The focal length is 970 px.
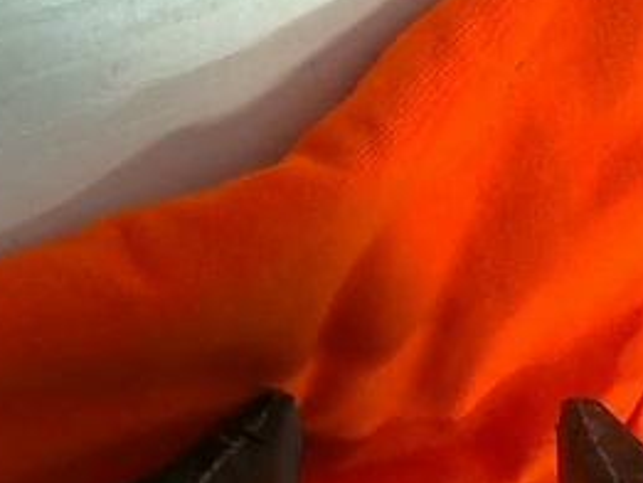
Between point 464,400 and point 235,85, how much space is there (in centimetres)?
7.0

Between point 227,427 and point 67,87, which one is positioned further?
point 227,427

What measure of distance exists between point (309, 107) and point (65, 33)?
0.035m

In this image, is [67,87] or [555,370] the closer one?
[67,87]

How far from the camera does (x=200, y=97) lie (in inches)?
4.52

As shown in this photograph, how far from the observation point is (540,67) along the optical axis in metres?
0.139

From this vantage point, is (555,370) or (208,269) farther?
(555,370)

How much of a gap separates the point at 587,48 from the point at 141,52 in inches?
2.68

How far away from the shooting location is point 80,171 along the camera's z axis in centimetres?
11.0

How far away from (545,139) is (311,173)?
43mm

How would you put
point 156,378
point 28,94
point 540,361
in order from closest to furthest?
point 28,94 < point 156,378 < point 540,361

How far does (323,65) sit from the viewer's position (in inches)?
4.90

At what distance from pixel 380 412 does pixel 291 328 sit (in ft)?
0.100

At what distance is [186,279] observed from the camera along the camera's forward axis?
0.386 feet

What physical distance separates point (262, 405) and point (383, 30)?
0.053 meters

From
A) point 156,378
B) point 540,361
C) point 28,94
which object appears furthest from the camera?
point 540,361

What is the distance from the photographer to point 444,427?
164 millimetres

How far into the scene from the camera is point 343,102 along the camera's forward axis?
0.127 metres

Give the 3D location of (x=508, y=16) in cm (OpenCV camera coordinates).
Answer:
(2.5, -3.0, 13.0)

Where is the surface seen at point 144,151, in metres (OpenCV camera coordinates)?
(-0.020, -0.010, 0.114)

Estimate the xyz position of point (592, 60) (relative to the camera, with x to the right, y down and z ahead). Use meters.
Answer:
(0.041, -0.027, 0.144)

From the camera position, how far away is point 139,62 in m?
0.108

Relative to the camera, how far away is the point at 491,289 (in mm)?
152
